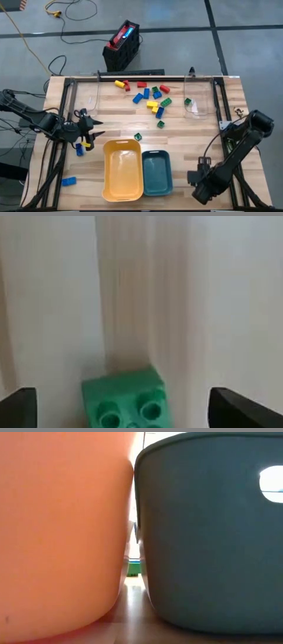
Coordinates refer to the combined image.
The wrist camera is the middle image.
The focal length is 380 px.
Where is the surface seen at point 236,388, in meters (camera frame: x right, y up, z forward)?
(0.042, -0.030, 0.174)

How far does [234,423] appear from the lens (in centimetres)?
9.2

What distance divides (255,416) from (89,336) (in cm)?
8.2

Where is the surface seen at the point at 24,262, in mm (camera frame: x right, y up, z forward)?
(-44, 23, 138)

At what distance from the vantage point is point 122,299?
0.151m

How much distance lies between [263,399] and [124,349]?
70mm

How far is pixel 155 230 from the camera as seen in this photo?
14.6cm

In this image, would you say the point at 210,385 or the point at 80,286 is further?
the point at 210,385

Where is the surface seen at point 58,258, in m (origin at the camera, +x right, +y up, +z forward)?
(-0.031, 0.024, 0.140)

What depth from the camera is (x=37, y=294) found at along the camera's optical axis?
14.2cm

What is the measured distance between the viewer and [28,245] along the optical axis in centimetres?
13.7

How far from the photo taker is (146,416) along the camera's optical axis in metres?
0.147

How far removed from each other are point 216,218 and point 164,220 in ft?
0.065

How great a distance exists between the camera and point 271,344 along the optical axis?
0.172 metres

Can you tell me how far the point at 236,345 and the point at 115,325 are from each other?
0.053 m

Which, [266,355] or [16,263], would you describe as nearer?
[16,263]

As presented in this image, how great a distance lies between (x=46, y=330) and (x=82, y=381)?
2.7 centimetres

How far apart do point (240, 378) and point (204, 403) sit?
0.019 meters

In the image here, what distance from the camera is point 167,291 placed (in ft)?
0.505

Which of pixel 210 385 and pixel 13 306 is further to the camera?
pixel 210 385

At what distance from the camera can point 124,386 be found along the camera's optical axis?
0.497ft
